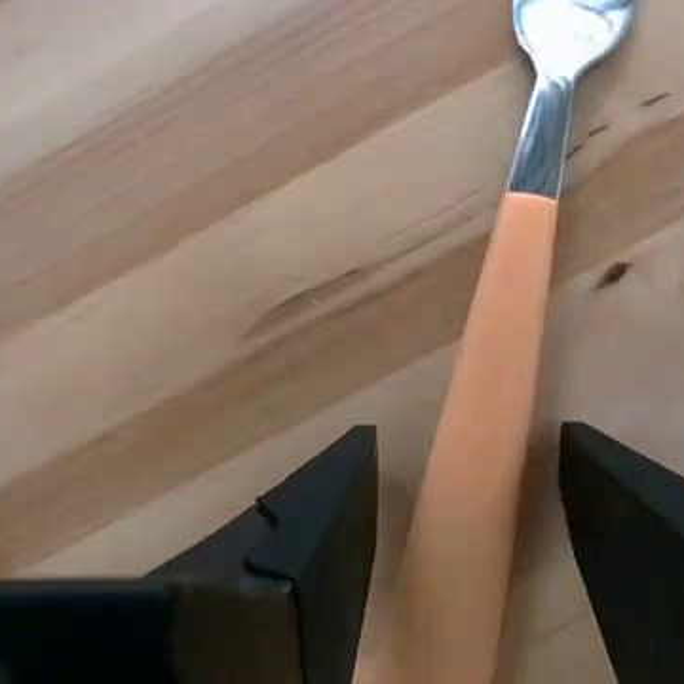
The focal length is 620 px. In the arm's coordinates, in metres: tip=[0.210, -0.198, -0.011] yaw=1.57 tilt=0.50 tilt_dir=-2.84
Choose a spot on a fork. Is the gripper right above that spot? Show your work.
Fork: pixel (493, 380)
Where the gripper would land: (477, 448)
Gap right in the picture: about 0.003 m
Gap up in the picture: about 0.012 m
Picture right, in the arm's axes = (cos(yaw), sin(yaw)) = (cos(1.57), sin(1.57)) = (0.001, 1.000)
Picture up, in the arm's axes = (-sin(yaw), cos(yaw)) = (-1.000, 0.001)
Move = gap right * picture right + gap up * picture up = 0.003 * (0.001, 1.000) + 0.012 * (-1.000, 0.001) = (-0.012, 0.003) m
Target = tip + move = (0.210, -0.198) + (-0.012, 0.003) = (0.198, -0.195) m
Length of the move = sqrt((-0.012)^2 + 0.003^2) = 0.012 m
Lined up (within 0.02 m)? 0.012 < 0.02, so yes
